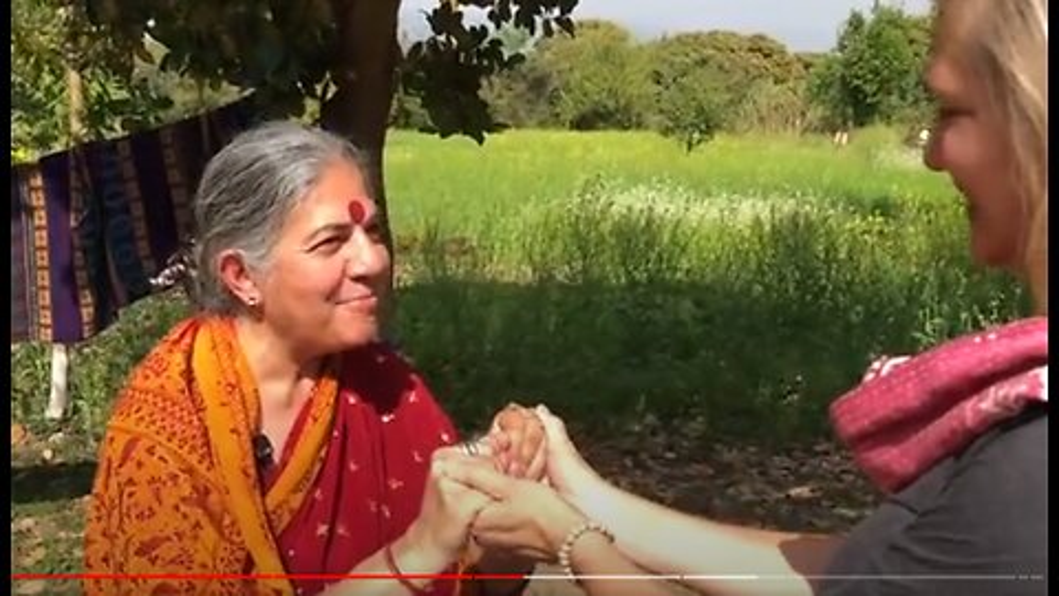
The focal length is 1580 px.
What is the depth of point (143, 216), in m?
1.85
